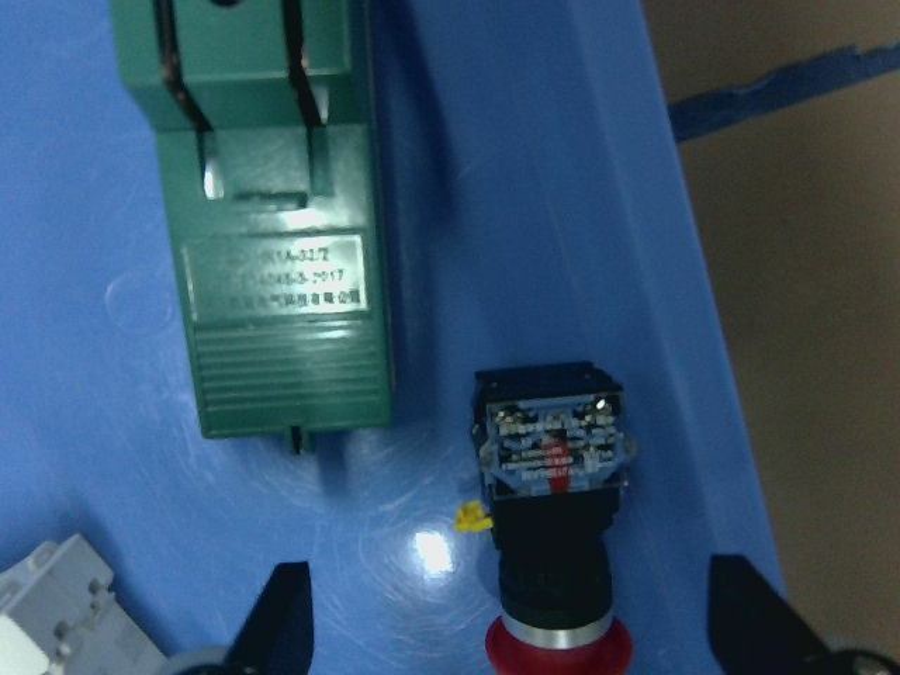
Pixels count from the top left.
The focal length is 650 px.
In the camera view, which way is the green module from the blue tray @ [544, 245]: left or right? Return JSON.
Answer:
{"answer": "left"}
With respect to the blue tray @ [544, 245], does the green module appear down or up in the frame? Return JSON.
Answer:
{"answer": "up"}
